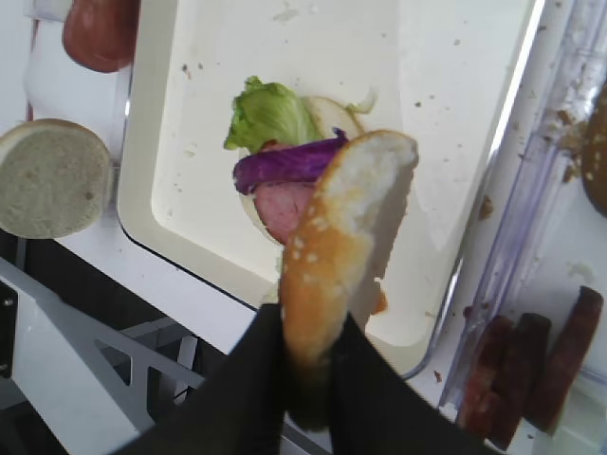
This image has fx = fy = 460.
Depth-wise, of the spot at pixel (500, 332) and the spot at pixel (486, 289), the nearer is the spot at pixel (500, 332).
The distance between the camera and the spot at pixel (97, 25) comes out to 0.31 m.
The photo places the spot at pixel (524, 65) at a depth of 0.21 m.
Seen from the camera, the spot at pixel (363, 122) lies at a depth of 0.26 m.
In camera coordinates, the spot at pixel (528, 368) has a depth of 0.18 m.
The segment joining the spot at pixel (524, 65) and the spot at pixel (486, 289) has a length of 0.11 m.
